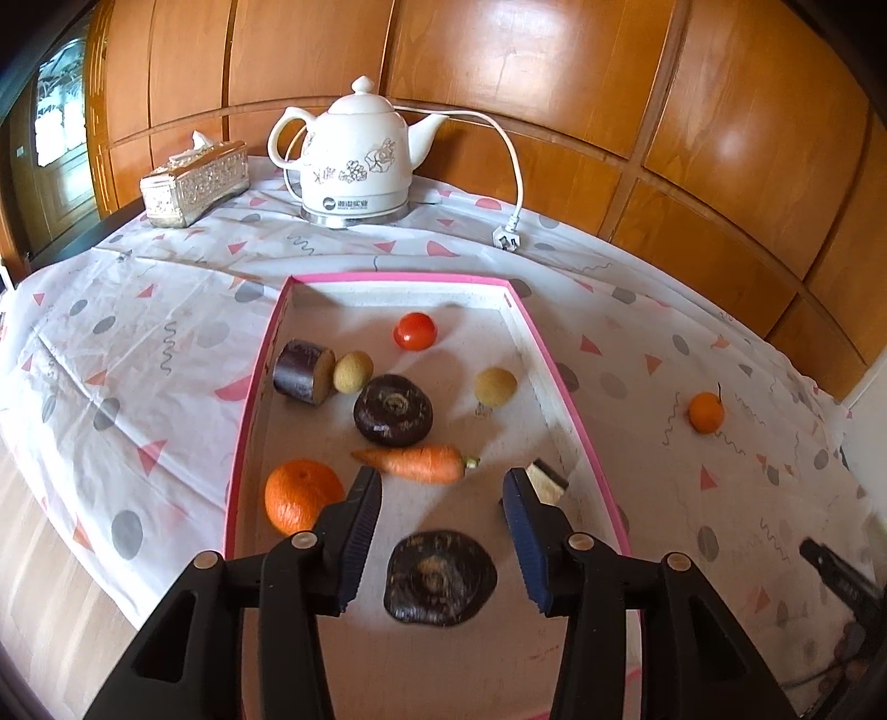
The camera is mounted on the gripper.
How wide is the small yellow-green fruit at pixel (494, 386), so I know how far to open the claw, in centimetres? around 2.7 cm
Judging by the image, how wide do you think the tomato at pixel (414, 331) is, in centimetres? around 3.0 cm
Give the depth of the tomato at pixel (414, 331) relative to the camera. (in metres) around 0.227 m
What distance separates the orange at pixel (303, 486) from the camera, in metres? around 0.131 m
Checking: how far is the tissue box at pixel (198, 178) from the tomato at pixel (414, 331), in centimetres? around 44.3 cm
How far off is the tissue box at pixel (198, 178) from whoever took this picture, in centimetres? around 33.3 cm
